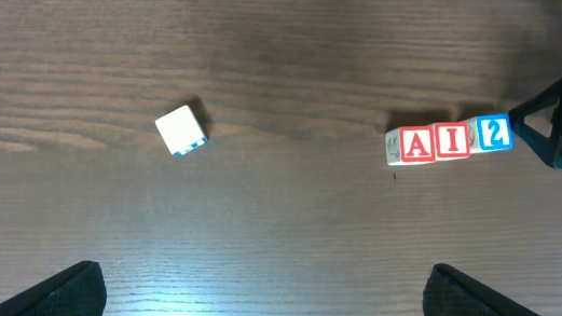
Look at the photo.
[request] Let me know the depth of the white block at pixel <180, 132>.
A: 4.0 cm B: 7.6 cm C: 14.5 cm D: 27.7 cm
[reply] D
[request] What's the camera depth reading for the point at <106, 158>?
A: 47.2 cm B: 29.8 cm C: 18.8 cm D: 11.8 cm
[reply] B
[request] Estimate how far the white block at pixel <180, 132> lies from the point at <213, 102> in the physical scene.
A: 8.6 cm B: 15.2 cm C: 4.9 cm
[reply] C
[request] Estimate the distance from the camera to the point at <213, 102>.
A: 31.2 cm B: 14.4 cm
[reply] A
[request] Distance from the point at <220, 77> to the point at <437, 211>?
A: 12.0 cm B: 44.4 cm C: 6.3 cm D: 23.1 cm
[reply] D
[request] Tell me the distance between the point at <7, 18> and the point at <4, 166>.
A: 13.4 cm B: 7.8 cm
[reply] A
[request] The point at <106, 158> to the point at <113, 10>, how far?
A: 13.6 cm B: 8.2 cm
[reply] A
[request] Tell me how far into the scene the point at <4, 166> sits, measured from the camera.
A: 103.5 cm B: 28.8 cm C: 54.6 cm
[reply] B
